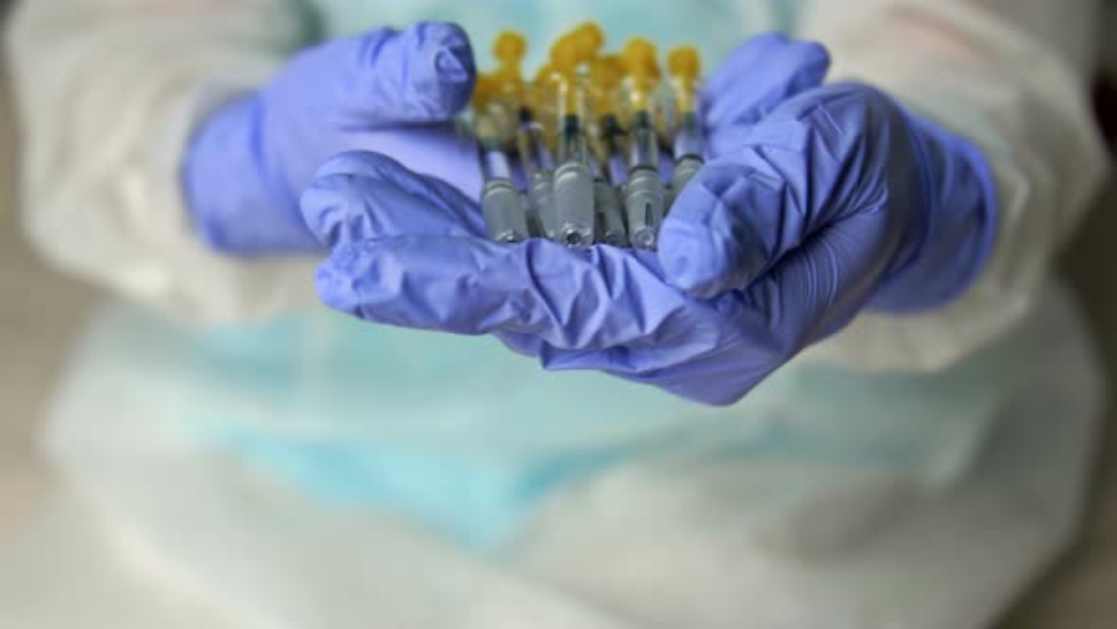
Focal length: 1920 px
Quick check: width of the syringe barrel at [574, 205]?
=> about 0.6 inches
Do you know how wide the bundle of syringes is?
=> about 3.4 inches
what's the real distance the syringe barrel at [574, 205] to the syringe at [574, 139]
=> about 2.6 inches
